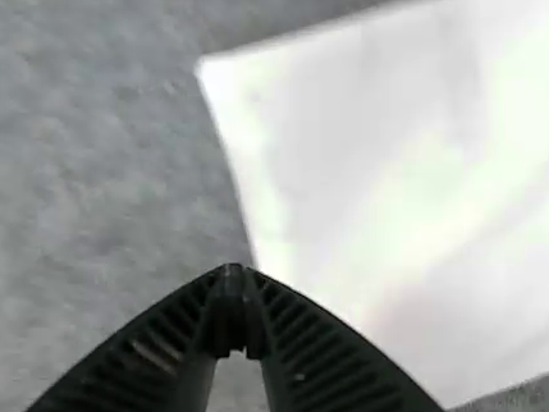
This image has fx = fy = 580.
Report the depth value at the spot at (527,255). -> 22.5 centimetres.
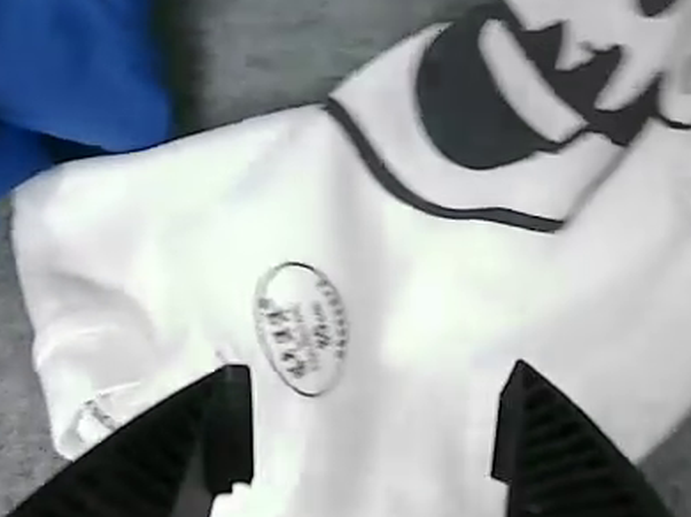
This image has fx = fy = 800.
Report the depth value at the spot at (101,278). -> 20.7 centimetres.
